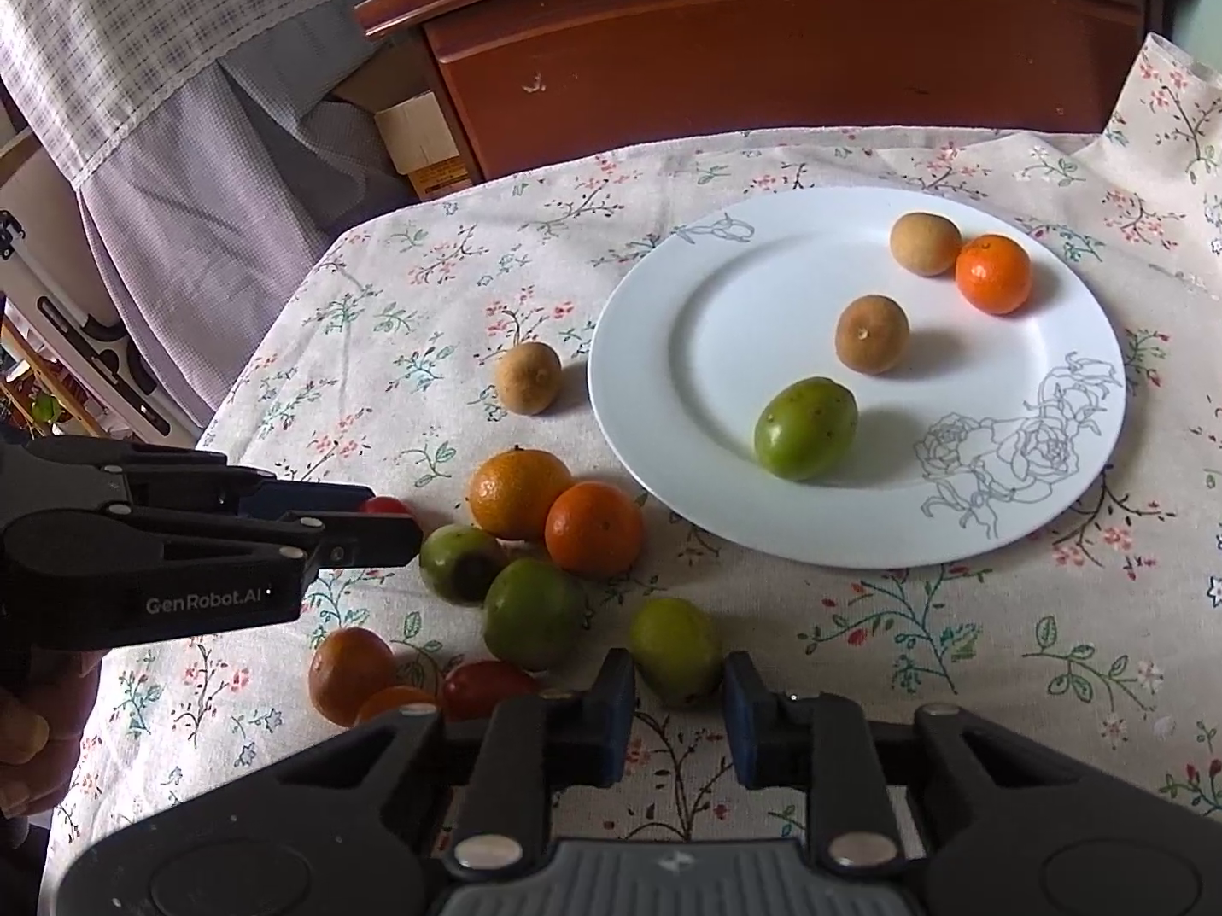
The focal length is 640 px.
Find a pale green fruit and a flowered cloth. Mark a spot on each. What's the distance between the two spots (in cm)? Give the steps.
Pale green fruit: at (675, 650), depth ≈ 14.6 cm
Flowered cloth: at (1111, 625), depth ≈ 15.2 cm
Difference across the image ≈ 12.8 cm
Depth difference = 15.2 - 14.6 = 0.6 cm
Straight-line distance = √(difference across the image² + depth difference²) = √(12.8² + 0.6²) = 12.8 cm
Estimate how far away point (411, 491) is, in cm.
24.3
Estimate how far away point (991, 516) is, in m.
0.171
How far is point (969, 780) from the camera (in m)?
0.067
